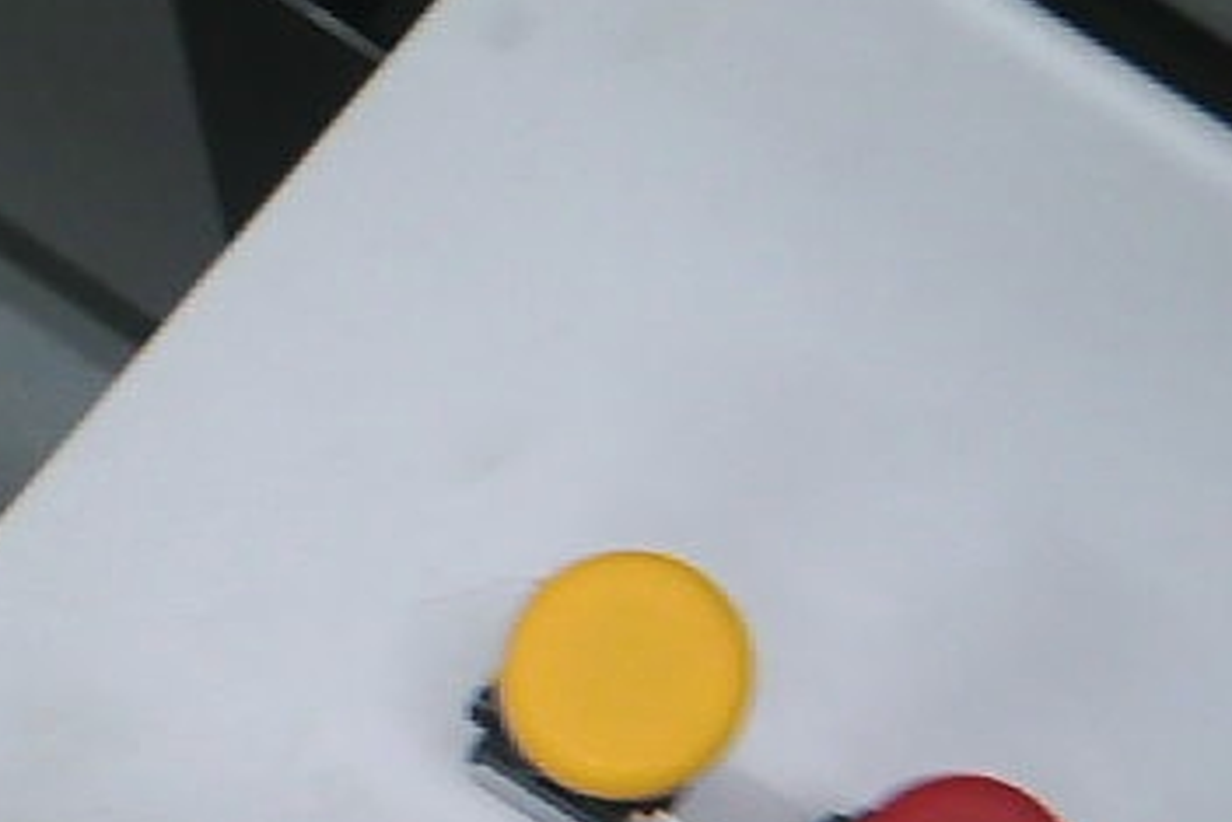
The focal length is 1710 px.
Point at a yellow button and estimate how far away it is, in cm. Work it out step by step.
Position in the image: (628, 652)
Opposite edges: (502, 676), (750, 676)
Size in pixels = 750 − 502 = 248 px
Actual size ≈ 3.6 cm
Distance from the camera = focal length × actual size ÷ size in pixels = 1710 × 3.6 ÷ 248 = 24.8 cm
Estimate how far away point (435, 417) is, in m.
0.335
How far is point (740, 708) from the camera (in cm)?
25.2
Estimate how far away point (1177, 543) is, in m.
0.349
